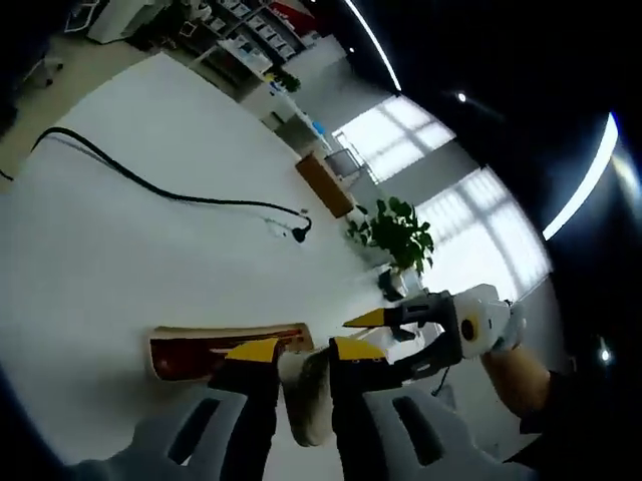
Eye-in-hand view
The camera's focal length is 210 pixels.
**Question:** Please tell me the depth of the surface at (267, 80) as seen from the camera.
**Answer:** 2047 mm.

**Question:** Relative to the camera, is the surface at (420, 156) farther off than the surface at (331, 252)?
**Answer:** Yes

**Question:** Is the surface at (376, 338) farther from the camera than the surface at (202, 300)?
**Answer:** Yes

**Question:** ok so the surface at (146, 140) and the surface at (232, 163), which one is further away from the camera in this shot
**Answer:** The surface at (232, 163) is the more distant one.

**Question:** Based on this photo, what's the distance between the surface at (232, 163) and the surface at (146, 140)?
**Answer:** roughly 211 mm

